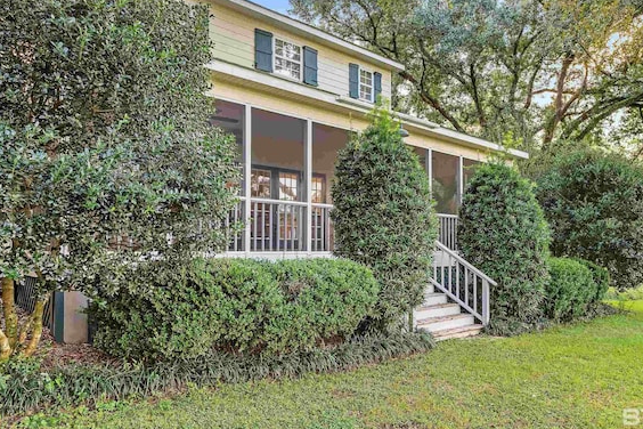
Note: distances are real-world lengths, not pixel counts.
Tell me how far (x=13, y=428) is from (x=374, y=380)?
10.6 ft

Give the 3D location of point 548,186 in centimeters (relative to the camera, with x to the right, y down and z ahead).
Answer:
(575, -70, 1153)

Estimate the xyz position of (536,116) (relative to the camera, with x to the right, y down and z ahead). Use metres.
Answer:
(9.56, -4.33, 20.32)

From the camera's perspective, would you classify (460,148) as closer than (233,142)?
No

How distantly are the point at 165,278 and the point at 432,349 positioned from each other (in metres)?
3.84

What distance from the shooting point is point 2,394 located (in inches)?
151

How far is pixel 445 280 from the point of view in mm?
8926

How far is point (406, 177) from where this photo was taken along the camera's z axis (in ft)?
21.0

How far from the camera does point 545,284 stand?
27.0ft

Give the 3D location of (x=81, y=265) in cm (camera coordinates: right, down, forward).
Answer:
(-190, 40, 372)

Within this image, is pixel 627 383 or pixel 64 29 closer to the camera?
pixel 64 29

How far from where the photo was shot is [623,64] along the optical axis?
15746 millimetres

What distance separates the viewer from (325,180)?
1302 centimetres

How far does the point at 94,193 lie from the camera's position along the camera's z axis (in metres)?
3.44

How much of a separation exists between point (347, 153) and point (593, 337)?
16.7 feet

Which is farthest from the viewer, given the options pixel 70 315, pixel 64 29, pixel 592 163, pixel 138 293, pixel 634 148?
pixel 634 148

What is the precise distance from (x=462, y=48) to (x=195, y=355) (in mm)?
17248

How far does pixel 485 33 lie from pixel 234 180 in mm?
16039

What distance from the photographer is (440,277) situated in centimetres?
888

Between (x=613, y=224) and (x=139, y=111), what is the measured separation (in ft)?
34.3

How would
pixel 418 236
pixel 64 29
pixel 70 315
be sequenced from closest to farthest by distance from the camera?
pixel 64 29 → pixel 70 315 → pixel 418 236

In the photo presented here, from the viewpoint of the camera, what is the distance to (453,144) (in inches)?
453

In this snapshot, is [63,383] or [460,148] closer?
[63,383]
